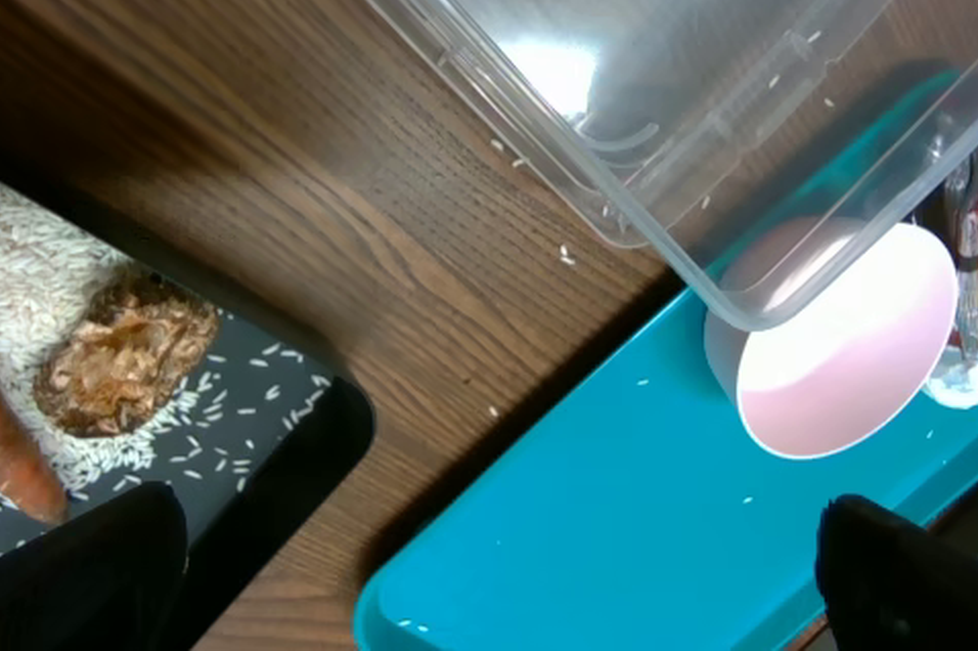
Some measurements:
> For the TCP to reach the teal tray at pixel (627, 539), what translation is needed in the TCP frame?
Options: 0.070 m to the right / 0.223 m down / 0.204 m forward | 0.070 m to the right / 0.223 m up / 0.204 m forward | 0.070 m to the left / 0.223 m down / 0.204 m forward | 0.070 m to the left / 0.223 m up / 0.204 m forward
0.070 m to the right / 0.223 m down / 0.204 m forward
